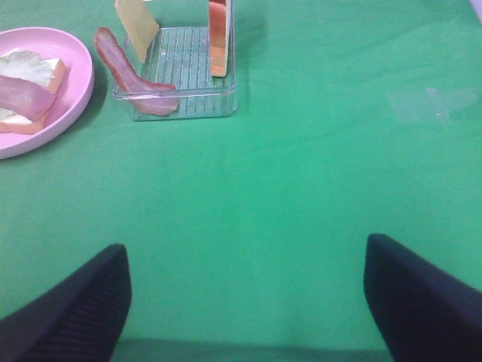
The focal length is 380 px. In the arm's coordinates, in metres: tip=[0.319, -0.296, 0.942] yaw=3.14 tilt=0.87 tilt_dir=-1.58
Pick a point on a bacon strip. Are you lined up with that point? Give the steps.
Bacon strip: pixel (27, 98)
Where the gripper would land if it went straight down: (233, 332)
Error right in the image ~ -0.227 m
Error up in the image ~ 0.240 m
Image right, in the arm's axes = (cos(yaw), sin(yaw)) = (cos(3.14), sin(3.14)) = (-1.000, 0.002)
Image up, in the arm's axes = (-sin(yaw), cos(yaw)) = (-0.002, -1.000)
Move = error right * image right + error up * image up = -0.227 * (-1.000, 0.002) + 0.240 * (-0.002, -1.000) = (0.227, -0.240) m
Target = tip + move = (0.319, -0.296) + (0.227, -0.240) = (0.546, -0.536) m
Distance to move = sqrt(0.227**2 + (-0.240)**2) = 0.330 m
Lined up (within 0.02 m)? 0.330 >= 0.02, so no
